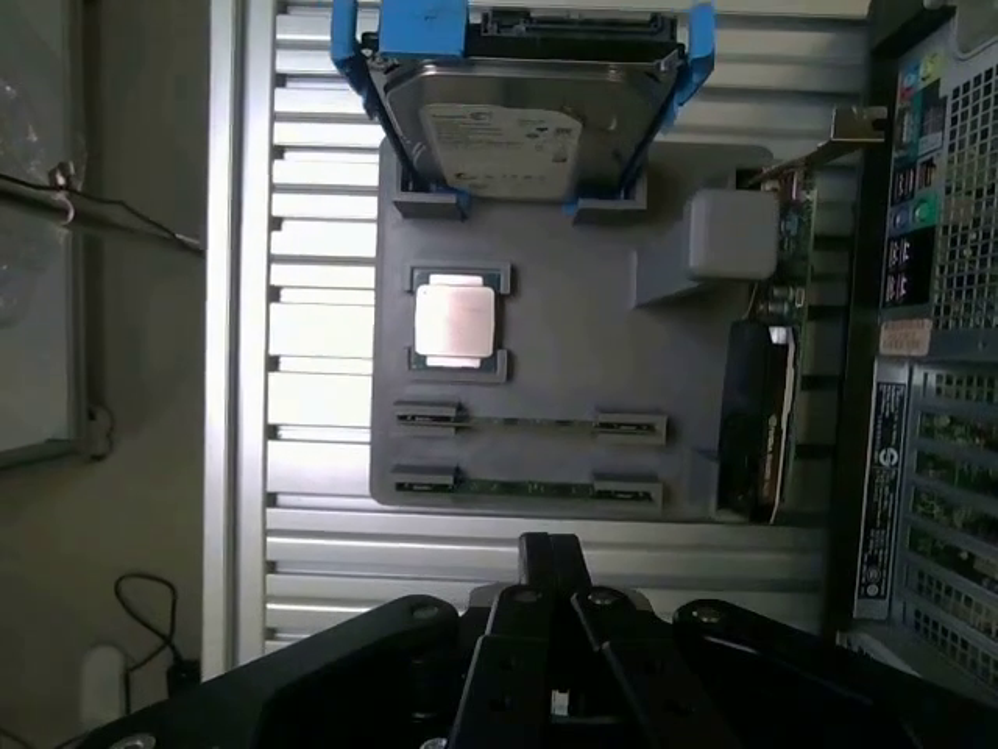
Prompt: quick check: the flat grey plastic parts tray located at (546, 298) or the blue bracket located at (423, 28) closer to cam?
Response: The blue bracket

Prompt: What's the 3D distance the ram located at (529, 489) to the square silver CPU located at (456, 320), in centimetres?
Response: 10.2 centimetres

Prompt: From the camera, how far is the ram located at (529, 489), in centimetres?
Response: 34.4 centimetres

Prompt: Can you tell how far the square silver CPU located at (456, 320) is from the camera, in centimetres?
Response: 32.7 centimetres

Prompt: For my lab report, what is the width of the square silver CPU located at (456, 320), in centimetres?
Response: 4.1 centimetres

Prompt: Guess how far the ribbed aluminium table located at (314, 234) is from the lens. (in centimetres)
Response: 35.0 centimetres

